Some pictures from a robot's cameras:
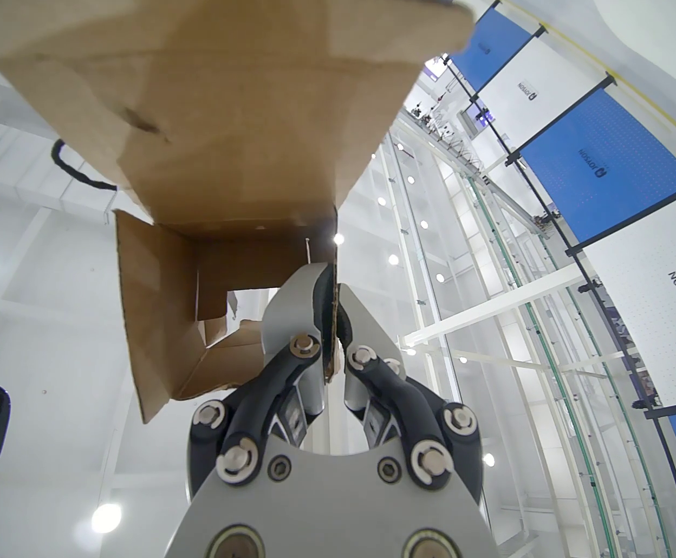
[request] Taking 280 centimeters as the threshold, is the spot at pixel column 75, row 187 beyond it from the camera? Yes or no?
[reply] yes
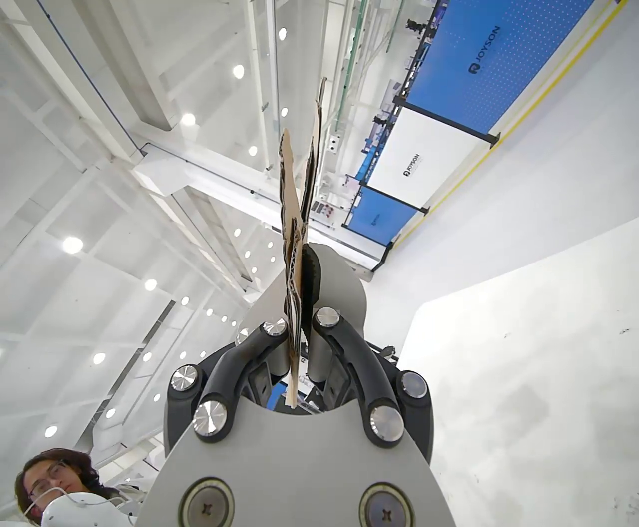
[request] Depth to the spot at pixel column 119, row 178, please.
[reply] From the viewpoint of this photo, the spot at pixel column 119, row 178 is 314 centimeters away.
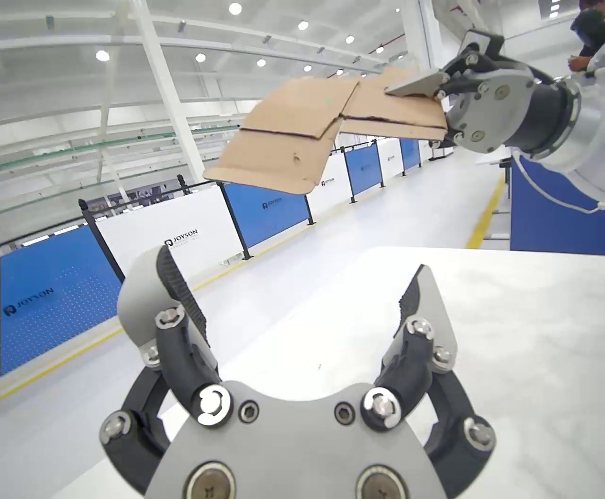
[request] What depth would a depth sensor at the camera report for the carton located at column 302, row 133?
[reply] Along the camera's viewing axis, the carton located at column 302, row 133 is 19 centimeters out.
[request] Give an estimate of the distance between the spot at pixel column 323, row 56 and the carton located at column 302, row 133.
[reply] Measured point to point, the spot at pixel column 323, row 56 and the carton located at column 302, row 133 are 684 centimeters apart.
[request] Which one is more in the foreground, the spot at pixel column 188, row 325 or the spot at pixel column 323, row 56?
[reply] In the depth comparison of the spot at pixel column 188, row 325 and the spot at pixel column 323, row 56, the closer one is the spot at pixel column 188, row 325.
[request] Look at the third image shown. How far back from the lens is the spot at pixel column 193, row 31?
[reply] Along the camera's viewing axis, the spot at pixel column 193, row 31 is 337 centimeters out.
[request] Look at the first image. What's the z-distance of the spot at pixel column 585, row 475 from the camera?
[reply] The z-distance from the camera to the spot at pixel column 585, row 475 is 387 centimeters.
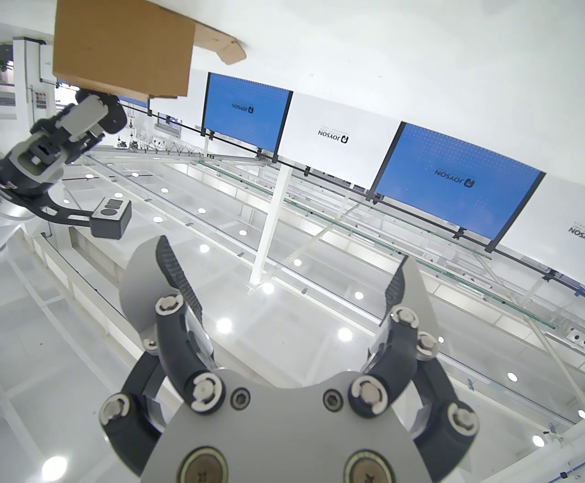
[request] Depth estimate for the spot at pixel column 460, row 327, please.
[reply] The depth of the spot at pixel column 460, row 327 is 498 centimeters.
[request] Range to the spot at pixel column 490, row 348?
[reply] The spot at pixel column 490, row 348 appears at a camera distance of 473 centimeters.
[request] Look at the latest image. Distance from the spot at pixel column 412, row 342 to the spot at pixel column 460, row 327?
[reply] A straight line from the spot at pixel column 460, row 327 to the spot at pixel column 412, row 342 would be 667 centimeters long.
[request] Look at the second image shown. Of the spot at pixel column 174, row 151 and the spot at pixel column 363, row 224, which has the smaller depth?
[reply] From the camera's viewpoint, the closer of the spot at pixel column 174, row 151 and the spot at pixel column 363, row 224 is the spot at pixel column 174, row 151.
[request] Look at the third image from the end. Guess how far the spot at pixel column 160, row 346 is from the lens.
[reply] The spot at pixel column 160, row 346 is at a depth of 495 centimeters.
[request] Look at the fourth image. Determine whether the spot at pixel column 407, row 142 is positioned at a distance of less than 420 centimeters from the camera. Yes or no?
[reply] yes
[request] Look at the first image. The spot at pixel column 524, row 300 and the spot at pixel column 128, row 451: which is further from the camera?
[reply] Of the spot at pixel column 524, row 300 and the spot at pixel column 128, row 451, the more remote from the camera is the spot at pixel column 128, row 451.
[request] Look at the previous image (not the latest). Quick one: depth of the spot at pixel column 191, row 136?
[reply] In camera coordinates, the spot at pixel column 191, row 136 has a depth of 284 centimeters.
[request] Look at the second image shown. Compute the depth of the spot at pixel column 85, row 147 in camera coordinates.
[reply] The camera is separated from the spot at pixel column 85, row 147 by 266 centimeters.
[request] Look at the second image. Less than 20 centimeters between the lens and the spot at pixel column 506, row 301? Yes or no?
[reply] no
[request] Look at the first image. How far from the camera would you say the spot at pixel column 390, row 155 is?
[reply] From the lens, the spot at pixel column 390, row 155 is about 678 centimeters away.
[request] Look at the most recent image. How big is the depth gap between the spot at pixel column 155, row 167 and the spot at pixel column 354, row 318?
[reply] The front-to-back separation from the spot at pixel column 354, row 318 back to the spot at pixel column 155, row 167 is 263 centimeters.
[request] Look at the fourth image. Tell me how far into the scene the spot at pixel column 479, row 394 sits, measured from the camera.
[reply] The spot at pixel column 479, row 394 has a depth from the camera of 391 centimeters.
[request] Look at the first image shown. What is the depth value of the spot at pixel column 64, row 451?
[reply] Measured from the camera, the spot at pixel column 64, row 451 is 338 centimeters away.
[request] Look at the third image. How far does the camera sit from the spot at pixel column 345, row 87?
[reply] The spot at pixel column 345, row 87 lies at roughly 22 centimeters from the camera.
